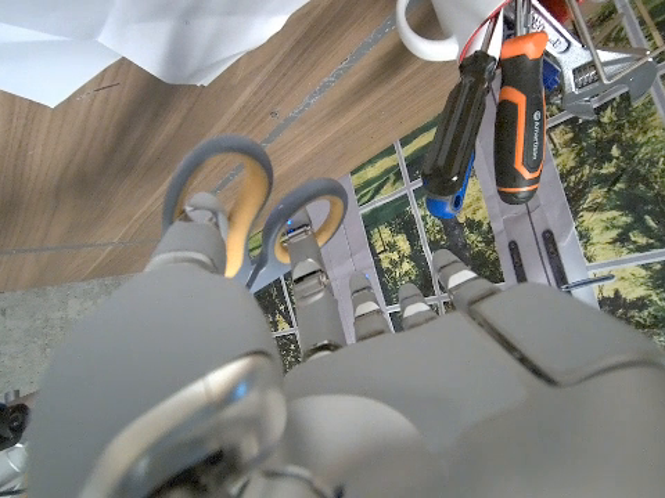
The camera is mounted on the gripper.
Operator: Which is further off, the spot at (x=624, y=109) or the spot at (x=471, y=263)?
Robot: I think the spot at (x=471, y=263).
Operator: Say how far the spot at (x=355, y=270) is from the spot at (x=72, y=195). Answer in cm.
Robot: About 48 cm, straight-line.
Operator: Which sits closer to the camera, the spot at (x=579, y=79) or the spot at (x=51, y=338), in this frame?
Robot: It's the spot at (x=579, y=79).
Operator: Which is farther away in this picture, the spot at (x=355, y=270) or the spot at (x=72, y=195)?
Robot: The spot at (x=355, y=270) is the more distant one.
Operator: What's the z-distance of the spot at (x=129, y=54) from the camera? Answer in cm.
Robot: I'd estimate 23 cm.
